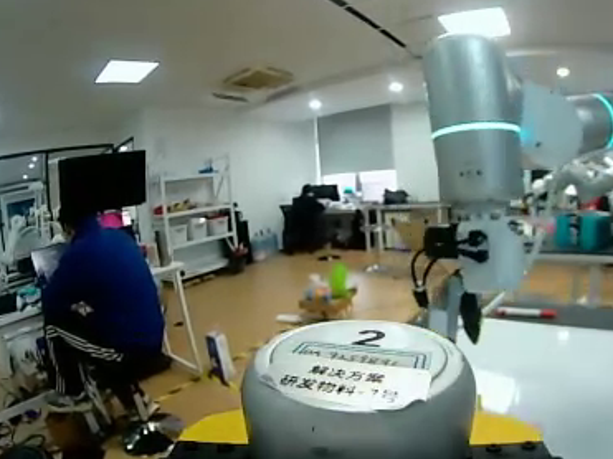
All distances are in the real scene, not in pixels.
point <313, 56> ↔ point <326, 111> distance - 215 centimetres.
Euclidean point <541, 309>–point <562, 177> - 106 centimetres.
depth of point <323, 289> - 278 centimetres.
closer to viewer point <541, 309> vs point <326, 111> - Point <541, 309>.
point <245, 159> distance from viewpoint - 544 centimetres.
